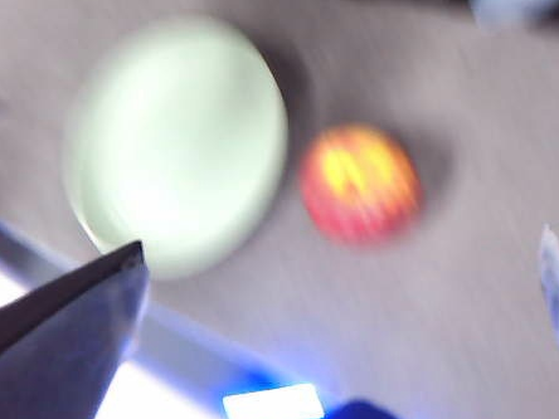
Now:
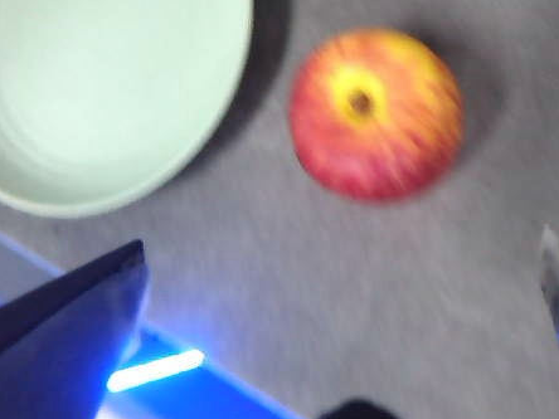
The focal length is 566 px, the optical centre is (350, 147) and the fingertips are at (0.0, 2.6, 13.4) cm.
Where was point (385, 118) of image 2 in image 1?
[371, 186]
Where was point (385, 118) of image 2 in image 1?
[371, 186]
